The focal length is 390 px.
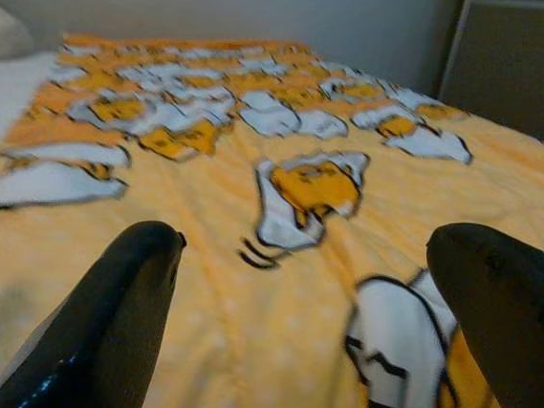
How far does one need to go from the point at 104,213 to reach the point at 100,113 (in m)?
0.363

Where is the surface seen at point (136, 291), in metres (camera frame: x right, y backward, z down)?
(-0.025, -0.072, 0.016)

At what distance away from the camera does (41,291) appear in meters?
0.260

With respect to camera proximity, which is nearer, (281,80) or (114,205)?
(114,205)

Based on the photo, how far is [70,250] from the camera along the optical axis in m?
0.290

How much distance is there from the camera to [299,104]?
0.724m

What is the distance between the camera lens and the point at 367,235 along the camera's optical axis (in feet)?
1.196

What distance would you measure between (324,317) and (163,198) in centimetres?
20.7

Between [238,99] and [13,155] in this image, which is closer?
[13,155]

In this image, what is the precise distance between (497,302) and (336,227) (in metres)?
0.292

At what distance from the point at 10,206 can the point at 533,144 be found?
655mm

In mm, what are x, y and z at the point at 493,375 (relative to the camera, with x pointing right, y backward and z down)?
(47, -80, 36)

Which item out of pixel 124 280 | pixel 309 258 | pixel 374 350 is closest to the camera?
pixel 124 280

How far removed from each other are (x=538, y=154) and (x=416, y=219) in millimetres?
270

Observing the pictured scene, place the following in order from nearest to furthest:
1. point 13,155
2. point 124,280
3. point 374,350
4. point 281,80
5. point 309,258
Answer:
point 124,280 < point 374,350 < point 309,258 < point 13,155 < point 281,80

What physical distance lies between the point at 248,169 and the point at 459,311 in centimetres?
38.6

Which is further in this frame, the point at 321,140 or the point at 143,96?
the point at 143,96

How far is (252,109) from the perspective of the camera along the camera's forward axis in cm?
68.5

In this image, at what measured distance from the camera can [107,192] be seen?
38.6cm

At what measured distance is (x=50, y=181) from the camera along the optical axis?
373 mm

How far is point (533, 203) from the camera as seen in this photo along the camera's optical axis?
43.3 centimetres

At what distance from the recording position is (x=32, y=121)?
59.2cm

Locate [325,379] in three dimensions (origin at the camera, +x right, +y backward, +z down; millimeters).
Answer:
(37, -268, 123)
